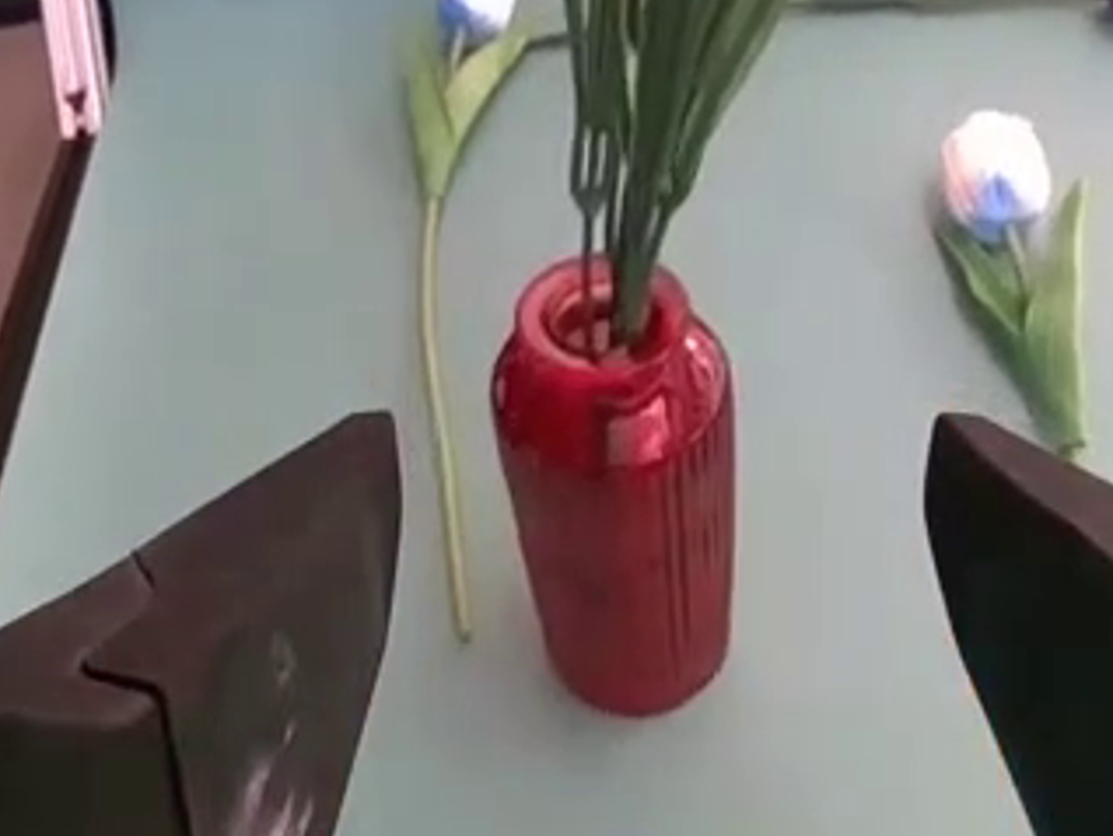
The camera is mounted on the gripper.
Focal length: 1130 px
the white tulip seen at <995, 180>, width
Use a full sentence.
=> The physical width of the white tulip seen at <995, 180> comes out to 1.4 in.
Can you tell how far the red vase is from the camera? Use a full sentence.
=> In this image, the depth of the red vase is roughly 8.8 in.
